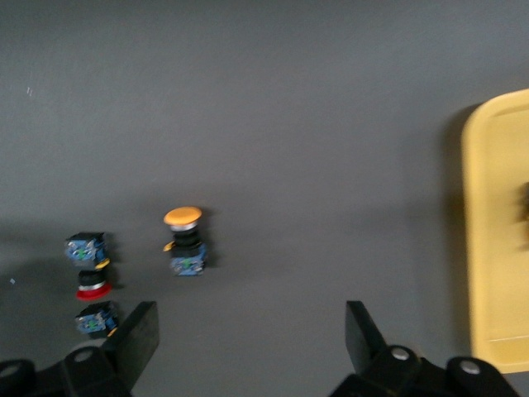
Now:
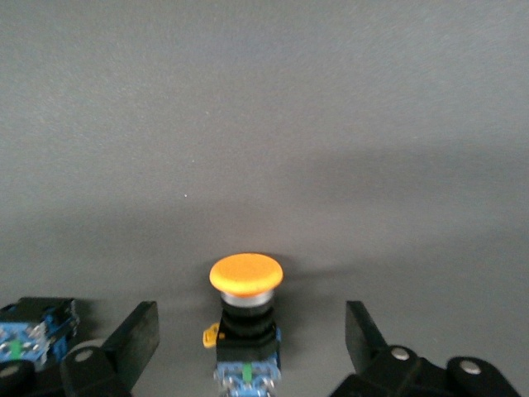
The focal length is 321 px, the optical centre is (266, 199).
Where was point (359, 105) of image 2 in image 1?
[233, 131]
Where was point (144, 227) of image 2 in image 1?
[135, 194]
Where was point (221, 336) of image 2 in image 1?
[173, 245]
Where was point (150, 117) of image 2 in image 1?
[133, 141]
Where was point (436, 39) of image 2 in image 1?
[266, 97]
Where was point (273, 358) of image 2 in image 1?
[199, 256]
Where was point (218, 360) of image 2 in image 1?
[172, 257]
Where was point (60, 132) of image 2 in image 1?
[92, 150]
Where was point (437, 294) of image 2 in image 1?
[285, 226]
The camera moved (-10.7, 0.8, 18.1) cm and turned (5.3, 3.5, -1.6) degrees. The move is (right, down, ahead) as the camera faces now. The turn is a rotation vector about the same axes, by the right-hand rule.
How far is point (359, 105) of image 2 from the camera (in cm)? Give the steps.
Same point in image 1: (233, 131)
Lens distortion: small
Without the rotation = (233, 131) rotated by (-5.3, -3.5, 1.6) degrees = (215, 160)
Disparity in x = 215 − 359 = -144 px
Pixels from centre = 215 − 266 = -51 px
Depth = (focal length × move right − pixels from centre × move ahead) / disparity = (321 × (-10.7) − (-51) × 18.1) / (-144) = (-3434.7 − (-923.1)) / (-144) = -2511.6 / (-144) = 17.4 cm
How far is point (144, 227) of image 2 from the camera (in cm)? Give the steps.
Same point in image 1: (135, 194)
Lens distortion: small
Without the rotation = (135, 194) rotated by (-5.3, -3.5, 1.6) degrees = (111, 220)
Disparity in x = 111 − 144 = -33 px
Pixels from centre = 111 − 266 = -155 px
Depth = (focal length × move right − pixels from centre × move ahead) / disparity = (321 × (-10.7) − (-155) × 18.1) / (-33) = (-3434.7 − (-2805.5)) / (-33) = -629.2 / (-33) = 19.1 cm
